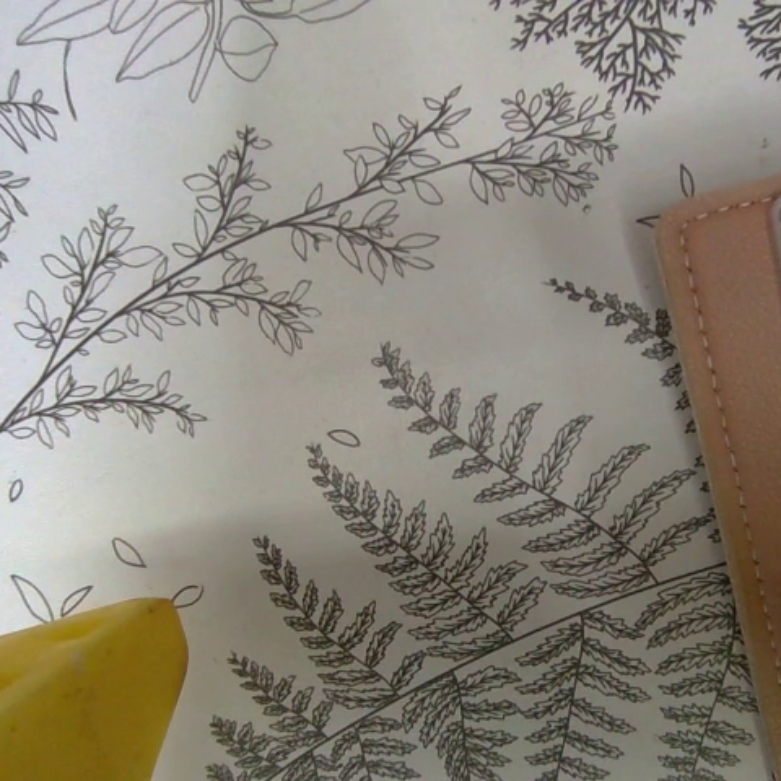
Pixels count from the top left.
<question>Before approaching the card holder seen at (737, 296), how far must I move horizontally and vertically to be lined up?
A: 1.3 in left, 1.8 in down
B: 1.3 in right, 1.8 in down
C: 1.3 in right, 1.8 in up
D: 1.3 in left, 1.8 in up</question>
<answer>C</answer>
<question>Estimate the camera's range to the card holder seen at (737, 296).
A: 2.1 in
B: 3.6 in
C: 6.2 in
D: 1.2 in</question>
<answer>B</answer>
